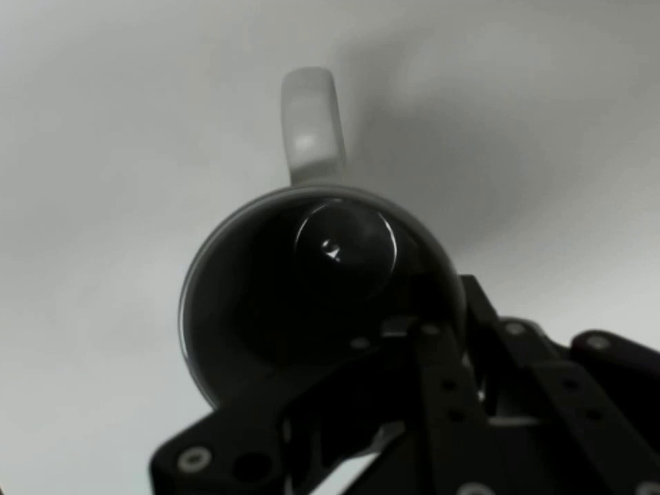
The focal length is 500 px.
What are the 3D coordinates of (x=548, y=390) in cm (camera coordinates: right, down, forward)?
(4.2, 2.7, 9.4)

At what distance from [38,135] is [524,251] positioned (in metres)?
0.254

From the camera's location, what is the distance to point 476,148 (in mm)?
245

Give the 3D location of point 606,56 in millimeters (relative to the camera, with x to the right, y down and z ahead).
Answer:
(129, -90, 230)

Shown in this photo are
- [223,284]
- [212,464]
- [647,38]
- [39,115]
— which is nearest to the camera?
[212,464]

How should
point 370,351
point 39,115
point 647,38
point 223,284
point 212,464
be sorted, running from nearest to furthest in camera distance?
point 212,464 → point 370,351 → point 223,284 → point 647,38 → point 39,115

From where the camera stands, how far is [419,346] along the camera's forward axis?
12.0cm

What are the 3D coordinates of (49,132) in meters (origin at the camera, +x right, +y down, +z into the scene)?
(-0.141, -0.058, 0.263)

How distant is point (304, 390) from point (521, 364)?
47mm

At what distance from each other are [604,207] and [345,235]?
131mm

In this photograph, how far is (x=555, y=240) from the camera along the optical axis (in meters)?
0.252

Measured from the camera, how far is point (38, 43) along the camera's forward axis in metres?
0.253

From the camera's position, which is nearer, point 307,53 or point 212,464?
point 212,464

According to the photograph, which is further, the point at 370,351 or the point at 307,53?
the point at 307,53

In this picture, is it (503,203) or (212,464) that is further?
(503,203)

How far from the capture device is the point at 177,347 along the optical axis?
0.285 m

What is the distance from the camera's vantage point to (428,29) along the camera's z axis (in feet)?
0.769

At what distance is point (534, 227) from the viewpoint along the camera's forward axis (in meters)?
0.251

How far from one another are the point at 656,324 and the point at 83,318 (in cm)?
30.9

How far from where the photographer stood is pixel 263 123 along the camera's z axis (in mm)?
252

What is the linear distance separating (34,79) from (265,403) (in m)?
0.235

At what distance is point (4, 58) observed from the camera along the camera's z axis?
10.07 inches

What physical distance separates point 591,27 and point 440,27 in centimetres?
6.9
